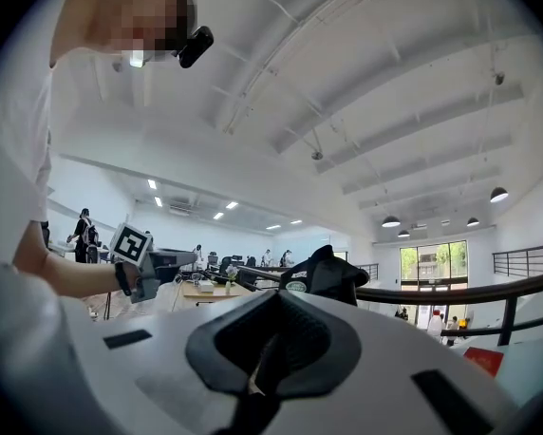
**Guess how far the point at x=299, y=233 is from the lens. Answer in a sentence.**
The range from the camera to the point at x=299, y=233 is 622.9 centimeters.

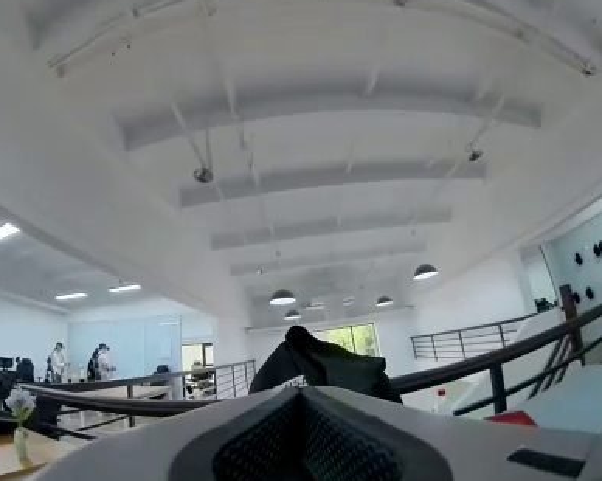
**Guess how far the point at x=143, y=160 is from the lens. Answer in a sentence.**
The range from the camera to the point at x=143, y=160 is 273.4 centimeters.

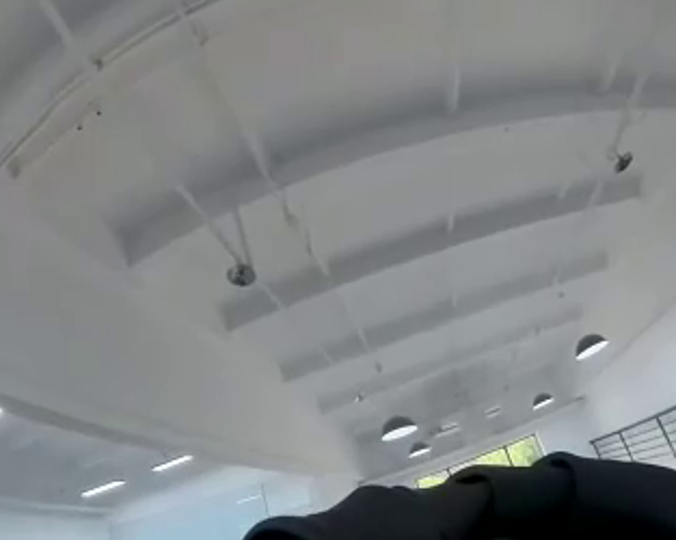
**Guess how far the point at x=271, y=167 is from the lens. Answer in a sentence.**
The range from the camera to the point at x=271, y=167 is 264.0 centimeters.

